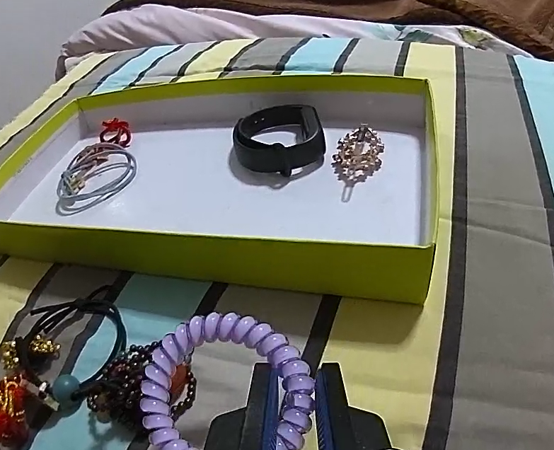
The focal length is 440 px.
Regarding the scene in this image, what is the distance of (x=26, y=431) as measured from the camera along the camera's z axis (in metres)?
0.146

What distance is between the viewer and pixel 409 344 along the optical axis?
0.159m

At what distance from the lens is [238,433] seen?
0.085 metres

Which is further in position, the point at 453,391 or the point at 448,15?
the point at 448,15

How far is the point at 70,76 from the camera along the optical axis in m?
0.484

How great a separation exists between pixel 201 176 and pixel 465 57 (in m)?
0.271

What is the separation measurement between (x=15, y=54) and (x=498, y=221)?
1462 mm

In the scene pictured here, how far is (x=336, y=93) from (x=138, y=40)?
0.552m

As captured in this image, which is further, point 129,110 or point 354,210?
point 129,110

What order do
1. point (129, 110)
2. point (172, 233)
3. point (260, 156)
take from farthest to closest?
point (129, 110) > point (260, 156) > point (172, 233)

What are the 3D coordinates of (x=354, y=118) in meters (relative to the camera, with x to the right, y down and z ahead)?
(0.050, -0.071, 0.278)

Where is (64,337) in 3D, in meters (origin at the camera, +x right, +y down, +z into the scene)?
(-0.102, 0.051, 0.185)

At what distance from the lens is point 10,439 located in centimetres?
14.4

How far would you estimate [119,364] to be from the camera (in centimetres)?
15.2

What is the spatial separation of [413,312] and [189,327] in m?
0.091

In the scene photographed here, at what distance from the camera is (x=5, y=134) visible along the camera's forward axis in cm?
39.8

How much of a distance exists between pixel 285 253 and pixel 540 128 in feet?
0.697

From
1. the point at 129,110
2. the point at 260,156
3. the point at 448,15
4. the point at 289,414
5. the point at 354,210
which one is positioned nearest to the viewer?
the point at 289,414

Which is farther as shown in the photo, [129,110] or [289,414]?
[129,110]

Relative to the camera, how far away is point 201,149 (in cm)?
28.3

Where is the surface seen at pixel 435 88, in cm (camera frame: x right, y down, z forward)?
(12.3, -11.0, 31.5)

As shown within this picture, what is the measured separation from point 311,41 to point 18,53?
3.957ft

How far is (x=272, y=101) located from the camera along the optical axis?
29.1 centimetres
